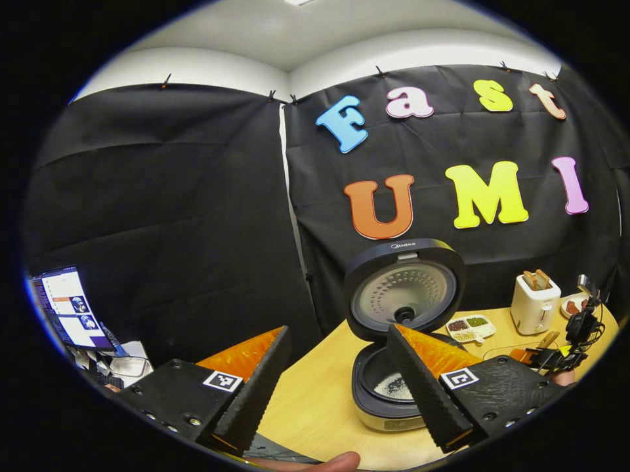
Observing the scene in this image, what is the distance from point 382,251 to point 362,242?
625mm

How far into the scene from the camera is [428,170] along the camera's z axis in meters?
0.71

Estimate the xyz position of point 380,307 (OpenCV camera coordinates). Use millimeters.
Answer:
(114, 146, 344)

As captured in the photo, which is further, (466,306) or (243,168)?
(243,168)

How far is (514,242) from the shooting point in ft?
1.71

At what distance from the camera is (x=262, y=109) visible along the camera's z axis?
3.037 feet

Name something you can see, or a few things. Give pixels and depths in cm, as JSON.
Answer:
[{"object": "open rice cooker", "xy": [371, 369], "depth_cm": 29.3}]

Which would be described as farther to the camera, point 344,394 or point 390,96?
point 390,96

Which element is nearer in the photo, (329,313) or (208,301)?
(208,301)

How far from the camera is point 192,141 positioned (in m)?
0.69

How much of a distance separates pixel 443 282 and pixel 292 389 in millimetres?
437

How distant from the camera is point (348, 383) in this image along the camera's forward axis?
370mm

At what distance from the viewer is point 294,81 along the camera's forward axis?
1.25m

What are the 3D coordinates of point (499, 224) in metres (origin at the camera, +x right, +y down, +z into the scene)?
(0.681, -0.051, 0.560)

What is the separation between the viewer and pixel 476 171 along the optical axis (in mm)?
596

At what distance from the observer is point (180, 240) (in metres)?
0.67

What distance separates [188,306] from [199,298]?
5.9 cm

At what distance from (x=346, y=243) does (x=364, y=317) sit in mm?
606
